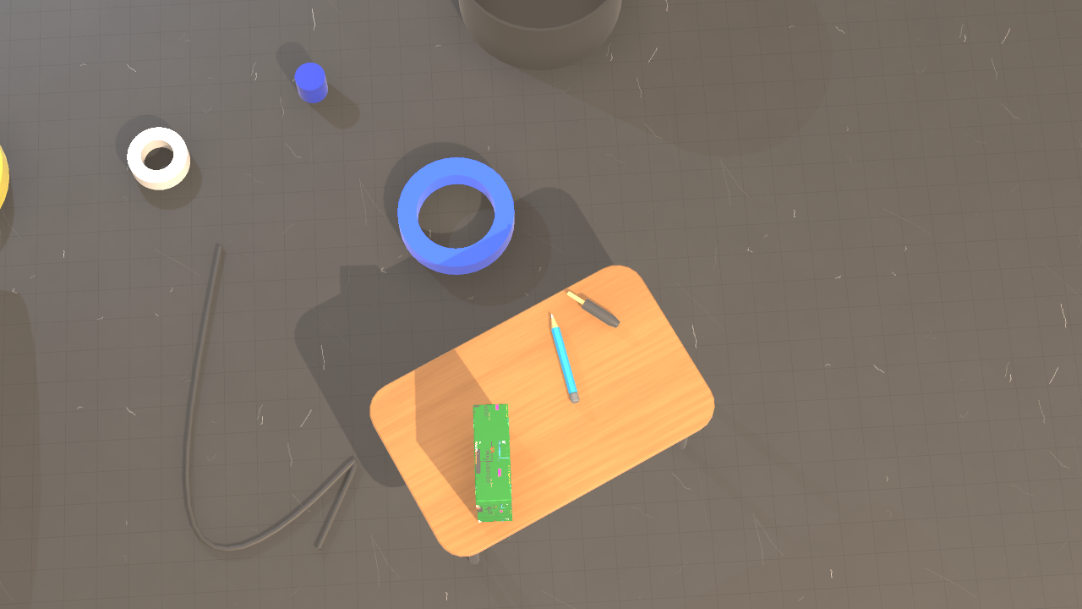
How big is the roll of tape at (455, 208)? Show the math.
Real size ≈ 11.7 cm
Edges: (450, 158), (462, 273)
Apparent size = √((462 − 450)² + (273 − 158)²) = 116 px
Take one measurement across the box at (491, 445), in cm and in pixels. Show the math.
Real size ≈ 10.6 cm
Edges: (490, 404), (494, 521)
Apparent size = √((494 − 490)² + (521 − 404)²) = 117 px
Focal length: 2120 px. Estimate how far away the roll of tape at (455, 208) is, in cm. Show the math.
Distance from the camera = focal length × real size ÷ apparent size = 2120 × 11.7 ÷ 116 = 213.8 cm
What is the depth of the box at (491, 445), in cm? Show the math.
Distance from the camera = focal length × real size ÷ apparent size = 2120 × 10.6 ÷ 117 = 192.1 cm
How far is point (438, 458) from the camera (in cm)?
188.0
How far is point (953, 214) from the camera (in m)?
2.076
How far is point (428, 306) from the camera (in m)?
2.046
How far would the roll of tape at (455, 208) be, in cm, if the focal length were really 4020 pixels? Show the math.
Distance from the camera = focal length × real size ÷ apparent size = 4020 × 11.7 ÷ 116 = 405.5 cm
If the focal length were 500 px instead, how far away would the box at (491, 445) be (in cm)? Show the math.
Distance from the camera = focal length × real size ÷ apparent size = 500 × 10.6 ÷ 117 = 45.3 cm
